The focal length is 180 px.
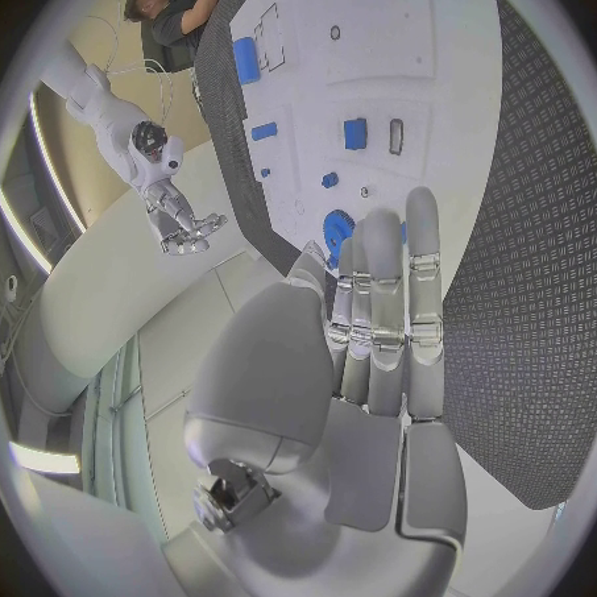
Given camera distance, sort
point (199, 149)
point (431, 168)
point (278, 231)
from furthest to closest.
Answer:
point (199, 149) → point (278, 231) → point (431, 168)

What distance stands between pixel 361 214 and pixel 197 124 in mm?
1576

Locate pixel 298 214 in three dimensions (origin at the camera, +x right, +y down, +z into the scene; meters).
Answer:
(-0.001, -0.120, 0.306)

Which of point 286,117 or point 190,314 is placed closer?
point 286,117

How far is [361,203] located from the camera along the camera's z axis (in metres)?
0.183

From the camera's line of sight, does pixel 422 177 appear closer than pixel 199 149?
Yes

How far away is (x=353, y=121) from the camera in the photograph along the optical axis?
0.119 metres

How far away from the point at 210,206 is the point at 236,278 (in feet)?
1.837

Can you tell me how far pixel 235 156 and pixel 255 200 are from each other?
0.406 feet

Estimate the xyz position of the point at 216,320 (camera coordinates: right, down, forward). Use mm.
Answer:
(-609, 134, 1261)

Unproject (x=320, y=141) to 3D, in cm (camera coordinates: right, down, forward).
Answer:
(2.5, -14.6, 17.8)

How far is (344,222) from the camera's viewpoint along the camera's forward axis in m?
0.208

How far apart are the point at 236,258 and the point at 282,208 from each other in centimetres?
146.5

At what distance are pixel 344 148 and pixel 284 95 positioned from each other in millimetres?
117

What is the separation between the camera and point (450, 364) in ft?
0.553

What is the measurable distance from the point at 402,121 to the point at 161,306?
1.769 metres

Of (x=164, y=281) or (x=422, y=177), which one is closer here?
(x=422, y=177)

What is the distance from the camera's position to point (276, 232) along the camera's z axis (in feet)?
1.404

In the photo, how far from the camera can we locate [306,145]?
200mm

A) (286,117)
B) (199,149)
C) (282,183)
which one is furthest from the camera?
(199,149)

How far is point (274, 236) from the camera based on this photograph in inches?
18.36

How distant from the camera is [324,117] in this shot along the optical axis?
15.4 cm

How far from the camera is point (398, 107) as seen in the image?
0.094 meters
